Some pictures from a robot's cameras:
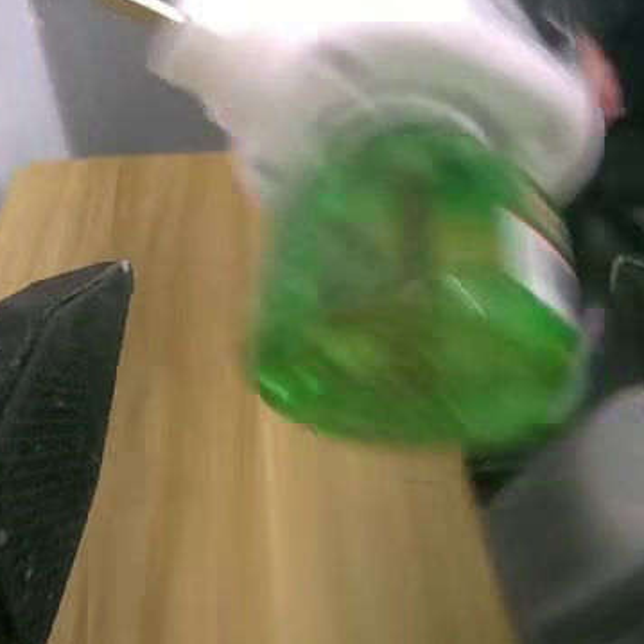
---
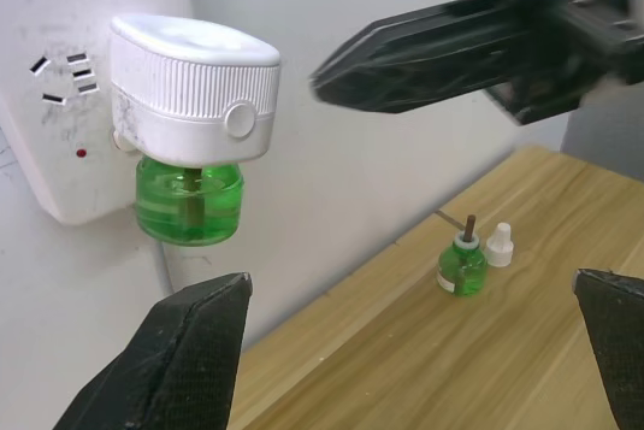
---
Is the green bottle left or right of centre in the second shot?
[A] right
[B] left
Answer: B
